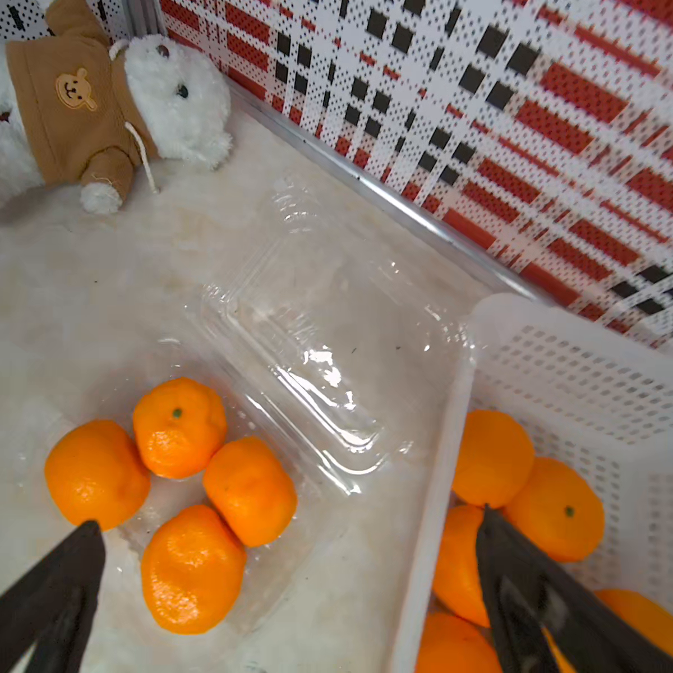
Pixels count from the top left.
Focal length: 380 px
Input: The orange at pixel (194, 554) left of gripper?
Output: Yes.
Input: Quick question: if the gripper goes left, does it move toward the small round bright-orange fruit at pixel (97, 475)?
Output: Yes.
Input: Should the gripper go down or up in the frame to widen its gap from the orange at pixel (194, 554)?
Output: Up.
